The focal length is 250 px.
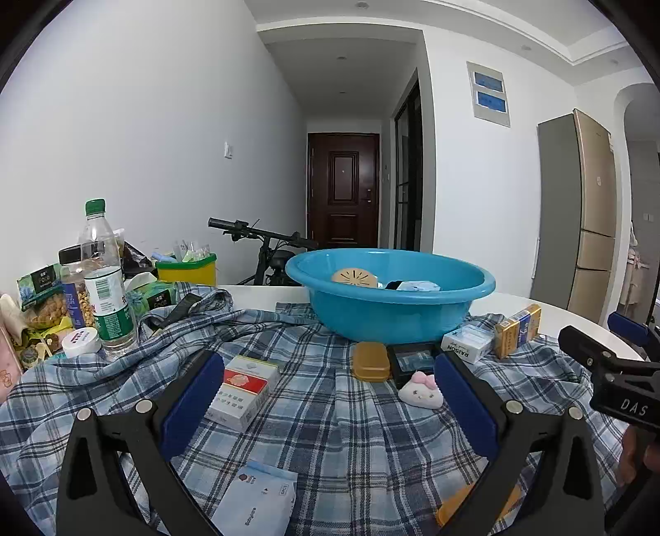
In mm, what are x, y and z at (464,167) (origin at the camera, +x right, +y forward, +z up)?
(899, 1397, 738)

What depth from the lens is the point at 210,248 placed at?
1.188m

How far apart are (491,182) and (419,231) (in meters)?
0.995

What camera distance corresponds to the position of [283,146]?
2.434 metres

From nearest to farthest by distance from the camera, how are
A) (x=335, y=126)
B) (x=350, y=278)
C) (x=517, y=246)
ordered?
(x=350, y=278) < (x=517, y=246) < (x=335, y=126)

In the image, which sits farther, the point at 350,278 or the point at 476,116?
the point at 476,116

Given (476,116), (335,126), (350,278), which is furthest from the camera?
(335,126)

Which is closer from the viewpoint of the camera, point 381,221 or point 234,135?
point 234,135

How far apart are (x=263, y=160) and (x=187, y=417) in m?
2.138

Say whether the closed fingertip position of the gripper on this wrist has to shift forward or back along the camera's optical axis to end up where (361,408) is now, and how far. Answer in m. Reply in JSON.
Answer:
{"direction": "forward", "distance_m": 0.091}

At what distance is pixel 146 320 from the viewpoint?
0.309 meters

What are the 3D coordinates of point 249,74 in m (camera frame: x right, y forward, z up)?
(-0.560, 1.287, 1.437)

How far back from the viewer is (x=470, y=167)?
1389 millimetres

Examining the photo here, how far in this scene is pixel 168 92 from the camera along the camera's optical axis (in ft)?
2.059

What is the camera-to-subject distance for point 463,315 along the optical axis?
1.045 ft

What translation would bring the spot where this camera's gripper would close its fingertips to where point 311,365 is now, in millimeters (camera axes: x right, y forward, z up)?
(-21, 166, -71)

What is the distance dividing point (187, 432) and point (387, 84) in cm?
326.1

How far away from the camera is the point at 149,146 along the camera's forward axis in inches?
24.82

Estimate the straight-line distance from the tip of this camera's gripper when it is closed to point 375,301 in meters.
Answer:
0.138

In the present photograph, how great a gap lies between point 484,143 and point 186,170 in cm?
179.5

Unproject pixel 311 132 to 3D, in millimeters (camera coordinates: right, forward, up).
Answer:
(-307, 3785, 2466)

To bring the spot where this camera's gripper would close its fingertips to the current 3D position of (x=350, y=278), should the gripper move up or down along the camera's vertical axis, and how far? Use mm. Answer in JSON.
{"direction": "up", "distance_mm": 35}

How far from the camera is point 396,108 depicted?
99.08 inches

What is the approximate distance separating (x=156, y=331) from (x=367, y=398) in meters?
0.307

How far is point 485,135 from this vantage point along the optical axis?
1.301m

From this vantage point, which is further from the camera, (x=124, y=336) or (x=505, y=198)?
(x=505, y=198)

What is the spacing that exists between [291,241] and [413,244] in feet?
6.100
